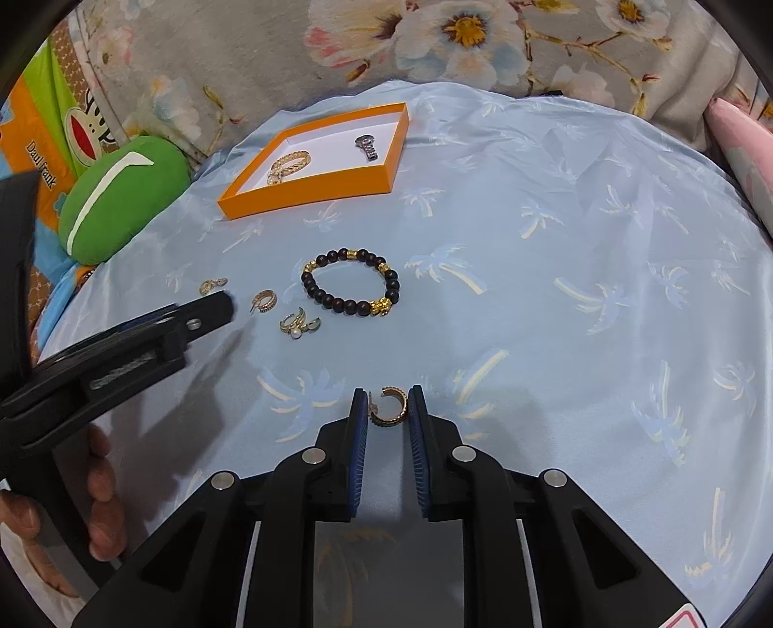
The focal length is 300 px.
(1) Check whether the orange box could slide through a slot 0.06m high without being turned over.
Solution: yes
